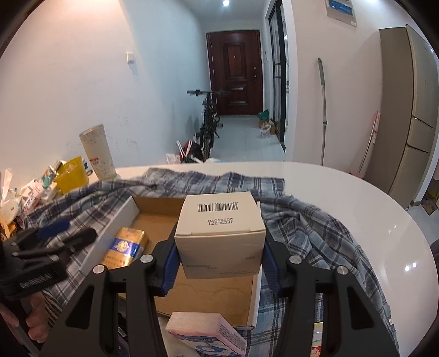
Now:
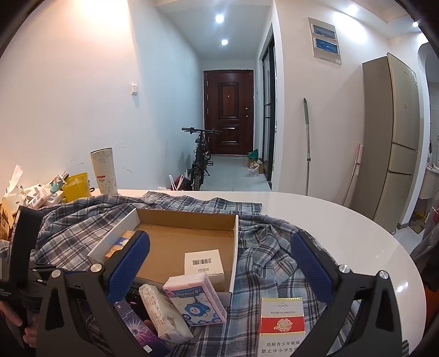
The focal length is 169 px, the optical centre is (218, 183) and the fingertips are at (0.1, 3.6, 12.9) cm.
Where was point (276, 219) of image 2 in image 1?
[306, 204]
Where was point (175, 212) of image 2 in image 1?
[180, 199]
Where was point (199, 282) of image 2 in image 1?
[212, 333]
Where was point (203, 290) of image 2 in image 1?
[218, 339]
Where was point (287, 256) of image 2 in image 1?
[321, 259]
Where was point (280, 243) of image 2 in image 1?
[312, 240]
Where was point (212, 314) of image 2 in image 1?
[230, 352]
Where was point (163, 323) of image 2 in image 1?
out of view
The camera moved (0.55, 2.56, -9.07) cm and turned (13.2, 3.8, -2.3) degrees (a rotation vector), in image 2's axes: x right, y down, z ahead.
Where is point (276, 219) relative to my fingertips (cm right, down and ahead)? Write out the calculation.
Match in image 1: (306, 204)
Lens distortion: significant, but it mostly cancels in the depth
With the camera's turn undone = (306, 204) rotated by (-13.2, -3.8, 2.3) degrees = (295, 248)
Parallax in y = 248 − 219 = 29 px
Pixels from centre = 248 − 183 = 65 px
Depth = (focal length × move down − pixels from centre × move ahead) ÷ parallax = (169 × 2.56 − 65 × (-9.07)) ÷ 29 = (432.64 − (-589.55)) ÷ 29 = 1022.19 ÷ 29 = 35.2 cm
Right of the camera ≈ 12.8 cm
Down from the camera ≈ 7.9 cm
Offset = (right, down, depth) − fingertips = (12.8, 7.9, 35.2) − (0.1, 3.6, 12.9) = (12.7, 4.3, 22.3) cm
Between the fingers? no
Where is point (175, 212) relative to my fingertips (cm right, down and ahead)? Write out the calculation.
Match in image 1: (180, 199)
Lens distortion: small
With the camera's turn undone = (180, 199) rotated by (-13.2, -3.8, 2.3) degrees = (164, 239)
Parallax in y = 239 − 212 = 27 px
Pixels from centre = 239 − 183 = 56 px
Depth = (focal length × move down − pixels from centre × move ahead) ÷ parallax = (169 × 2.56 − 56 × (-9.07)) ÷ 27 = (432.64 − (-507.92)) ÷ 27 = 940.56 ÷ 27 = 34.8 cm
Right of the camera ≈ -9.1 cm
Down from the camera ≈ 6.2 cm
Offset = (right, down, depth) − fingertips = (-9.1, 6.2, 34.8) − (0.1, 3.6, 12.9) = (-9.2, 2.6, 21.9) cm
Between the fingers? no
